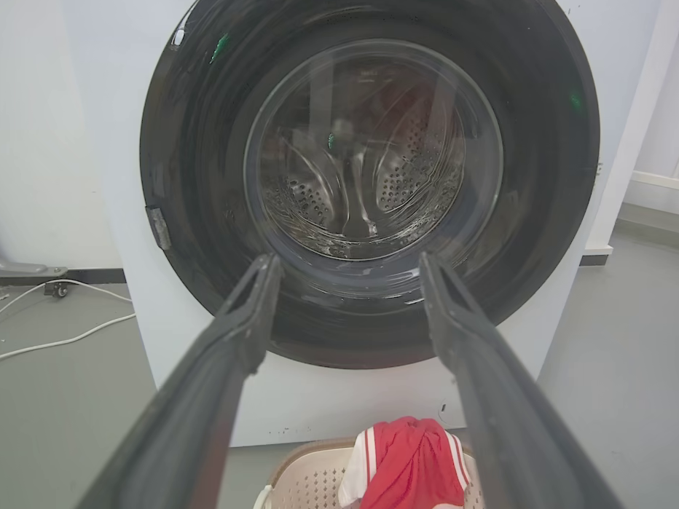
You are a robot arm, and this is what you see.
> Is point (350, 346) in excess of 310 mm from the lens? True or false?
True.
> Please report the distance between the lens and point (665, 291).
1085 mm.
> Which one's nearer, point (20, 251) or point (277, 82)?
Point (277, 82).
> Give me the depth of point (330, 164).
450 mm.
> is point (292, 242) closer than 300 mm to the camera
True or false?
False.
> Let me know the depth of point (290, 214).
469 mm.
